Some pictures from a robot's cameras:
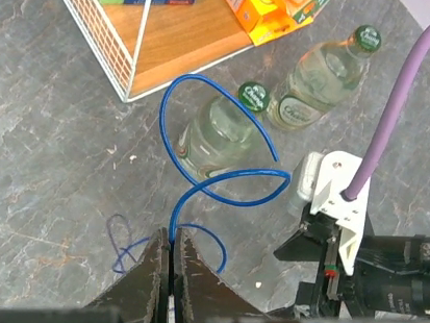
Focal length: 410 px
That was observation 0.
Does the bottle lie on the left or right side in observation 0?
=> right
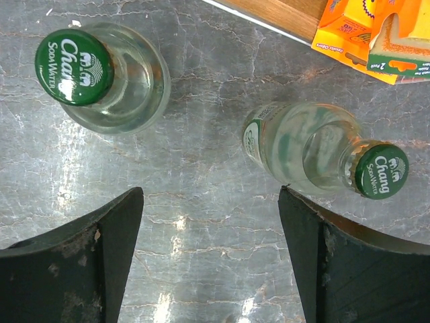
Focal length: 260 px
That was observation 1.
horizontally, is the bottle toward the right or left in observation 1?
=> right
